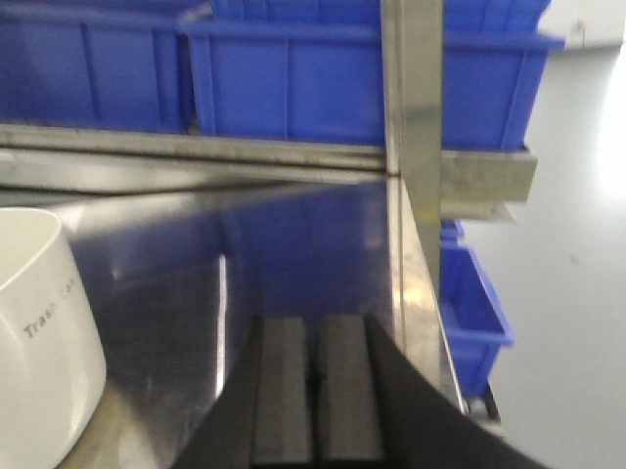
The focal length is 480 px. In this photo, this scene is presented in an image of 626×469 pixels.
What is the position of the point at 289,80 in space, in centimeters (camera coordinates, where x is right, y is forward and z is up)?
(-3.2, 61.8, 17.9)

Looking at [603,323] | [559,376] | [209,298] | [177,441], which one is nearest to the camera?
[177,441]

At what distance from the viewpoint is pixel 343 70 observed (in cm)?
60.2

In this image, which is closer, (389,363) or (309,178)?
(389,363)

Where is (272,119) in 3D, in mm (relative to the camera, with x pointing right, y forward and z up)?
(-55, 642, 134)

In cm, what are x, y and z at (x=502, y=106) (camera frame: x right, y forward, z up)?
(23.4, 60.9, 14.4)

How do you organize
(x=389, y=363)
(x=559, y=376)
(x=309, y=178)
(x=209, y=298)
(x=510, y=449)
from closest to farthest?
(x=510, y=449), (x=389, y=363), (x=209, y=298), (x=309, y=178), (x=559, y=376)

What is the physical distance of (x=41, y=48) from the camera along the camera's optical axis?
67.5 centimetres

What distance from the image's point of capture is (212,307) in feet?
1.230

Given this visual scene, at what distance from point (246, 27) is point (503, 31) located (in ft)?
1.000

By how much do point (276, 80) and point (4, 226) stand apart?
395 mm

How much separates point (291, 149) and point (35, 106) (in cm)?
40.2

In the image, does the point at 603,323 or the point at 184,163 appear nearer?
the point at 184,163

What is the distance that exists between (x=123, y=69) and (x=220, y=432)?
70.6 centimetres

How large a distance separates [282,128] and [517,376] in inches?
44.64

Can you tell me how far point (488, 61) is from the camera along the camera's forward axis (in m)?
0.583

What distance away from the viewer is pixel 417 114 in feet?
1.804

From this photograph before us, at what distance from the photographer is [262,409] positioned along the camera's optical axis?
0.081m

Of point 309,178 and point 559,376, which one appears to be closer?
point 309,178

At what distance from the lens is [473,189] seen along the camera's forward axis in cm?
65.2

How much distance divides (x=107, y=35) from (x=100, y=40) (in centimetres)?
1.3

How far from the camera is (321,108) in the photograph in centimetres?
62.8

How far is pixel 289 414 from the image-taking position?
8.1cm
